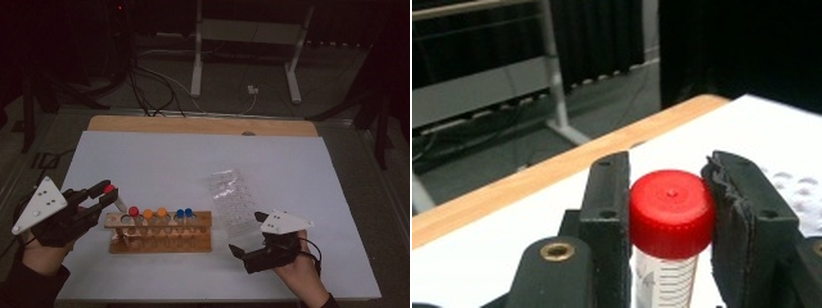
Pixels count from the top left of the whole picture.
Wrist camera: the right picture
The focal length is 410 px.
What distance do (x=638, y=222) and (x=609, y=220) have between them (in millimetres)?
19

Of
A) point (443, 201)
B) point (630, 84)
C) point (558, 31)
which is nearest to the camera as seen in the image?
point (443, 201)

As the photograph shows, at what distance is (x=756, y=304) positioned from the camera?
0.077m

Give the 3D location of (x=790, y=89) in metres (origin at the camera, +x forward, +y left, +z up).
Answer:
(1.237, -0.529, 0.195)

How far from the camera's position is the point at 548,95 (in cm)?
257.7

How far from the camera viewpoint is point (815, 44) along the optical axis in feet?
3.702

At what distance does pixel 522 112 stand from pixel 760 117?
1.927 m

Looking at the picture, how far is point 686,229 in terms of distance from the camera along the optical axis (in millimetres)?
89

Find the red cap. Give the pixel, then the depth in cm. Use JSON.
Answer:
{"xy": [669, 212], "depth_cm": 9.0}

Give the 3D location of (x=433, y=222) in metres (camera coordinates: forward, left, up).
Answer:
(0.527, 0.233, -0.087)

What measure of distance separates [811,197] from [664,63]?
1.407 m

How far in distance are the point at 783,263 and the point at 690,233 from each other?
2.2 cm

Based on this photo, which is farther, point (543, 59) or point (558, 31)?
point (558, 31)

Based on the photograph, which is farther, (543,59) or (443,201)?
(543,59)

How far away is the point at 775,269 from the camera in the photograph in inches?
2.93

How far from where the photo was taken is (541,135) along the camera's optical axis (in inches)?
84.94

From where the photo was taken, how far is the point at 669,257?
0.303ft

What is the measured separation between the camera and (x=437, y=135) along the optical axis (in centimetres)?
220.4
